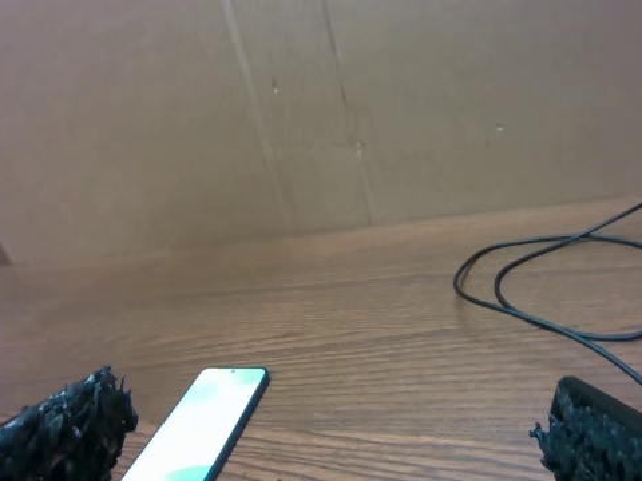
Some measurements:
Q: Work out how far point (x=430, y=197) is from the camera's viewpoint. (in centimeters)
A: 61.0 cm
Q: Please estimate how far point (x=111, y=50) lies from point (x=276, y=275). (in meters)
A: 0.432 m
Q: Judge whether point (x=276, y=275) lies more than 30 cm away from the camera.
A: Yes
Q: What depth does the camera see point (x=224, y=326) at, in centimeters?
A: 50.8 cm
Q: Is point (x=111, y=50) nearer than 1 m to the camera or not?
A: Yes
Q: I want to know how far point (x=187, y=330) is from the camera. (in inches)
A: 20.5 in
